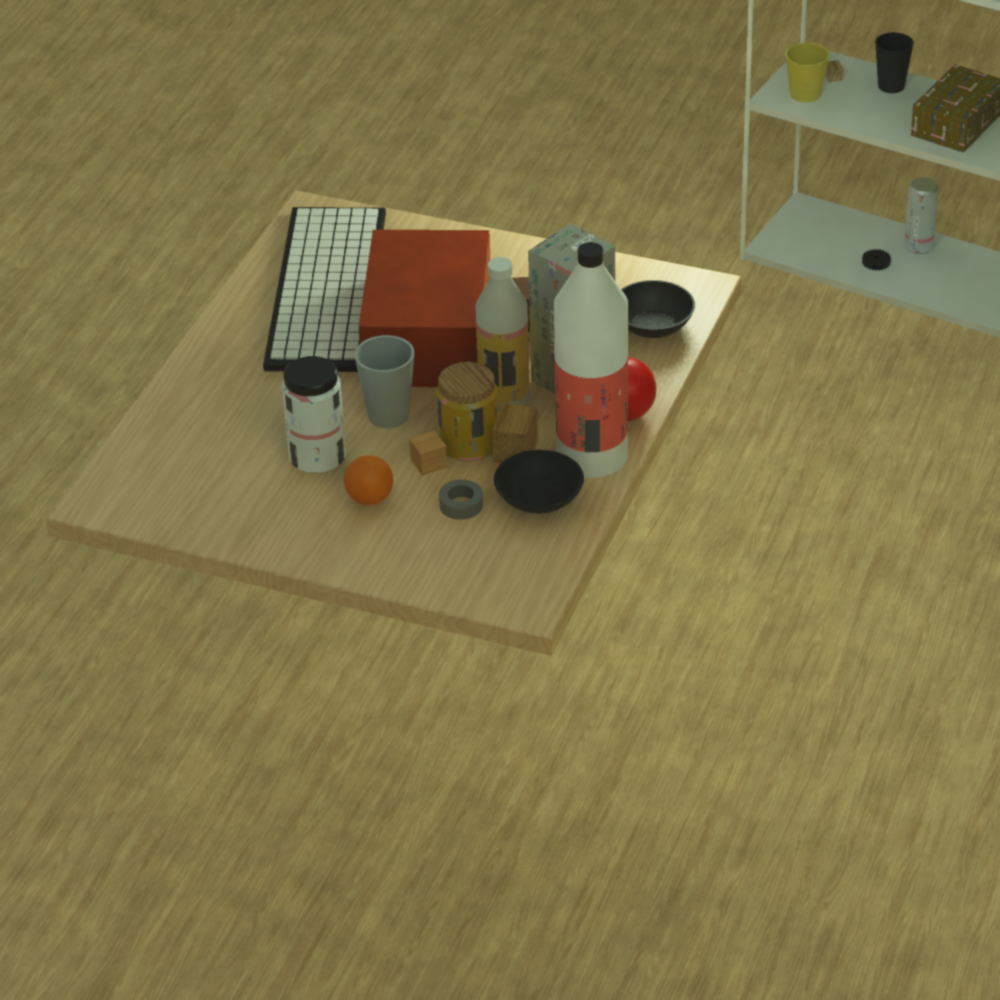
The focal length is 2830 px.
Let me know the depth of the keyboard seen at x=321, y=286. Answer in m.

3.76 meters.

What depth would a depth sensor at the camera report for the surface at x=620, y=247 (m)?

5.12 meters.

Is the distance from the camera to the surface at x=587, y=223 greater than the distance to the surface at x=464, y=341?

Yes.

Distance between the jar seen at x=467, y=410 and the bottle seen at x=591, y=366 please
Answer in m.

0.18 meters.

